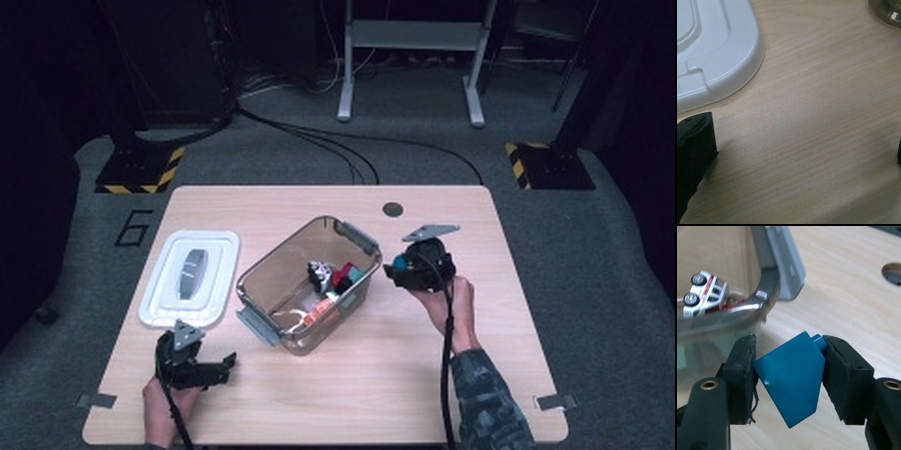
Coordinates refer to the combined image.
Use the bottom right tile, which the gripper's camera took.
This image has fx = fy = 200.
What's the depth of the blue plastic block at x=791, y=380 in this frame? In cm, please. No need to be exact.

9cm

Depth reading at the white toy car at x=704, y=289? In cm, please. No need to be exact.

22cm

Which is closer to the camera if you compare the spot at x=855, y=344 and the spot at x=858, y=288?

The spot at x=855, y=344

camera to the spot at x=847, y=372 distance pls
In cm, please. No need to be exact.

8cm

How far does the spot at x=810, y=311 lie from the point of view of this shot? In cm, please. No need to be exact.

26cm

what is distance between the white toy car at x=704, y=289 and the blue plastic block at x=791, y=380
In cm, please. No need to be exact.

17cm

Depth-wise, the spot at x=761, y=355 or the spot at x=843, y=269: which comes first?

The spot at x=761, y=355

